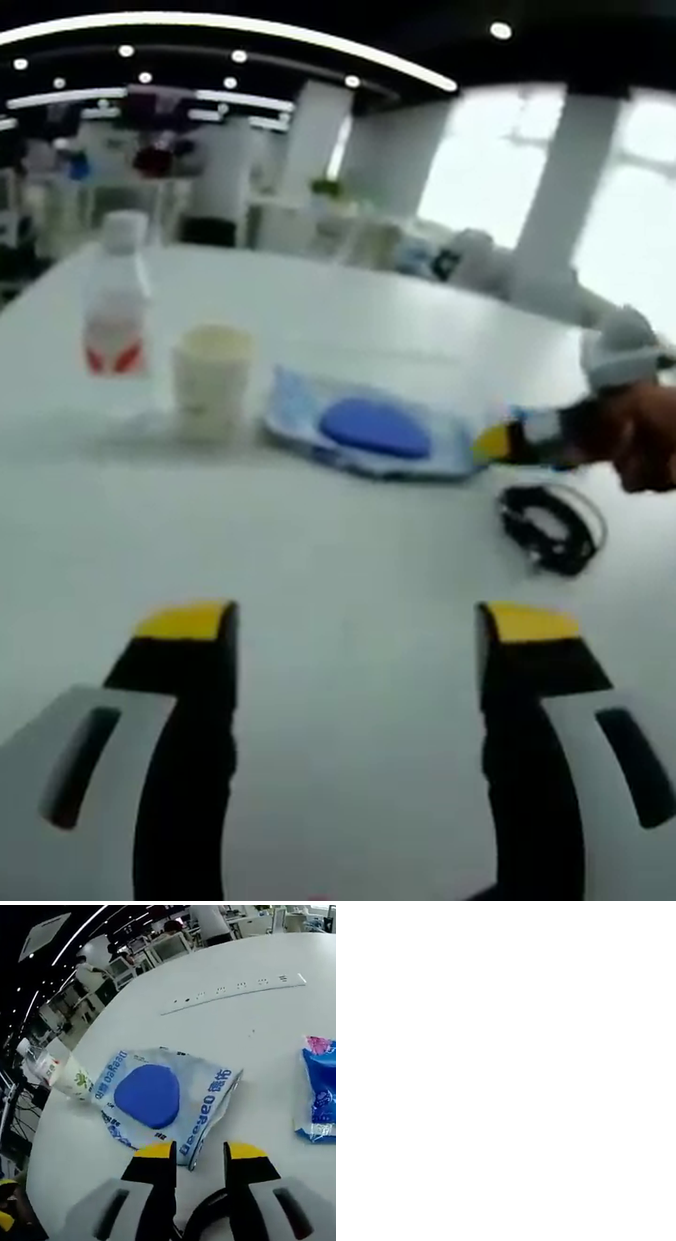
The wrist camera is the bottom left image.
1. How much distance separates the camera from the plastic pack at <156, 1093>? (in mm) No need to be exact. Return JSON.
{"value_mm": 186}
2. Nearer to camera: the long white power strip at <235, 989>, or the spot at pixel <85, 1015>? Return JSON.
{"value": "long white power strip at <235, 989>"}
3. How far away from the viewer does the paper cup at <62, 1074> sit? (in mm) No need to be exact. Return JSON.
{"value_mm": 231}
4. Roughly how far is the plastic pack at <156, 1093> from the paper cup at <62, 1074> in the actual scene? (in mm) No need to be exact. Return JSON.
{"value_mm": 167}
5. whats closer to the camera the spot at pixel <111, 991> or the spot at pixel <92, 974>
Return JSON.
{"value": "spot at pixel <92, 974>"}
6. The spot at pixel <94, 1031> further away than the spot at pixel <304, 969>? Return JSON.
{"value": true}
